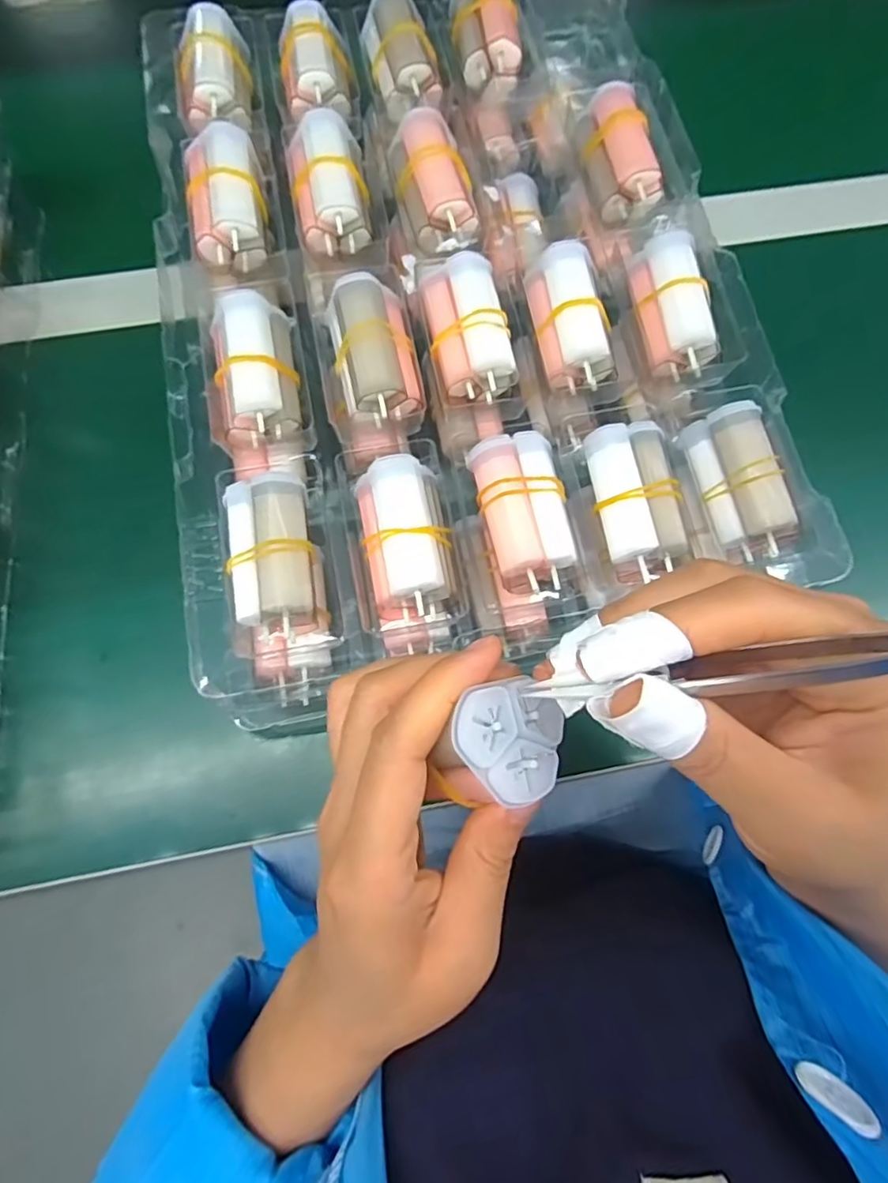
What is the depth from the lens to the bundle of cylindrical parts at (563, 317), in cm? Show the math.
Edge pixels: (555, 241), (592, 390)
Physical span across the view ≈ 7.4 cm
Span in pixels = sqrt((592 - 555)^2 + (390 - 241)^2) = 154 px
Focal length ≈ 590 px
Distance = focal length * physical span / span in pixels = 590 * 7.4 / 154 = 28.4 cm
